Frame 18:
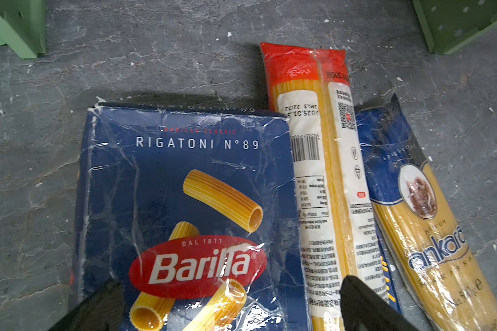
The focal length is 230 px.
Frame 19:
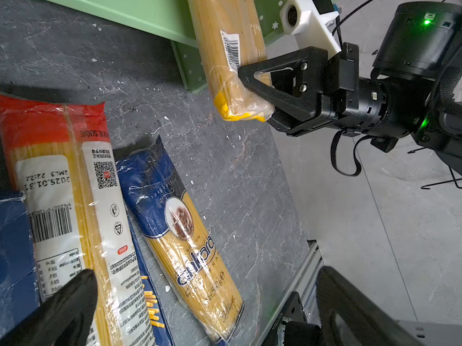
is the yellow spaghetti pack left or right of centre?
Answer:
left
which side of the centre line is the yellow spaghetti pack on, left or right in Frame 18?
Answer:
right
